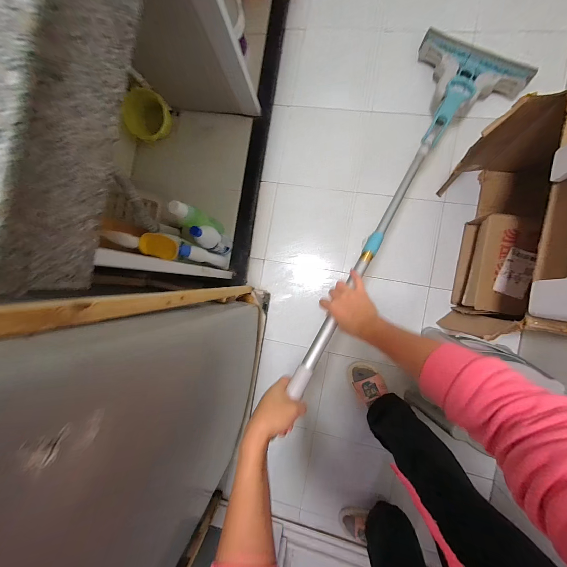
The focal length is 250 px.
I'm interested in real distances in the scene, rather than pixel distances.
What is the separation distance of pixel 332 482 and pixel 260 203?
1.070 m

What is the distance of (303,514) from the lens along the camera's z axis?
926mm

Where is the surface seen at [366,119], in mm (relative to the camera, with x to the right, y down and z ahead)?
(302, -595, 917)

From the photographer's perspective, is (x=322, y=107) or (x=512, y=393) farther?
(x=322, y=107)

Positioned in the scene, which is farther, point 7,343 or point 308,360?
point 308,360

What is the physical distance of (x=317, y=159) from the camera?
95.2 centimetres

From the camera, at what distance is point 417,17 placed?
40.89 inches

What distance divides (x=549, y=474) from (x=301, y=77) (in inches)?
47.83

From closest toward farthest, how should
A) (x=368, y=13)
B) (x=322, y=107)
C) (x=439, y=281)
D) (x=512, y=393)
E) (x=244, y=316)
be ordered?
(x=512, y=393), (x=244, y=316), (x=439, y=281), (x=322, y=107), (x=368, y=13)

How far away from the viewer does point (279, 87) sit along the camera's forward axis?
0.965 metres

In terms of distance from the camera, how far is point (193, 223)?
75.5 cm

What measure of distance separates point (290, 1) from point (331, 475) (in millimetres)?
1774

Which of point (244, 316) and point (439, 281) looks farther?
point (439, 281)

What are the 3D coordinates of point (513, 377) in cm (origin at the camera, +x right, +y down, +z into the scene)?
(22.7, 9.3, 25.0)

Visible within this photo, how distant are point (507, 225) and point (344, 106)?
682 mm

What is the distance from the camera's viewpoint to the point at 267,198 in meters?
0.968

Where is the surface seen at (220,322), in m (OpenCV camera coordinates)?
(-0.155, 0.095, 0.623)

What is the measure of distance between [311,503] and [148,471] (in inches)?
30.25

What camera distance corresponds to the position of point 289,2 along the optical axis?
95.5 centimetres

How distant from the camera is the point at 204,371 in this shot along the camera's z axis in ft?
1.880

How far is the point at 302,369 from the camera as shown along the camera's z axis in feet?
1.447

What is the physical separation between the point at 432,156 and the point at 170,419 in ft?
3.617

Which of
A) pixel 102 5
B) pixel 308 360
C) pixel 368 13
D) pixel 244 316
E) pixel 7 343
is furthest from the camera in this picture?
pixel 368 13
